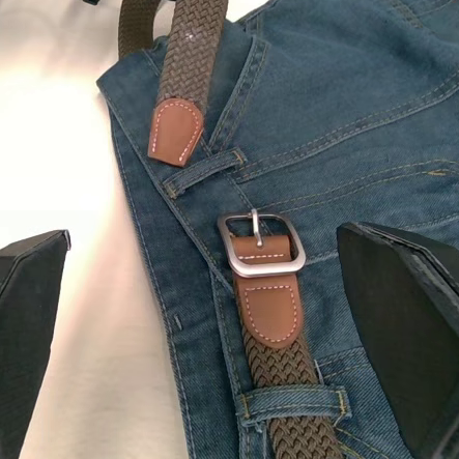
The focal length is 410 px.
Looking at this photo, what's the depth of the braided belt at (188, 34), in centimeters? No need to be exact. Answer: about 24 cm
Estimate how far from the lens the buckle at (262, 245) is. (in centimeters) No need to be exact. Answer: about 21 cm
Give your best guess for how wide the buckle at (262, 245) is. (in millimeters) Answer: about 38 mm
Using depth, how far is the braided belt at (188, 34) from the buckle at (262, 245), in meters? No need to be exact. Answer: about 0.13 m
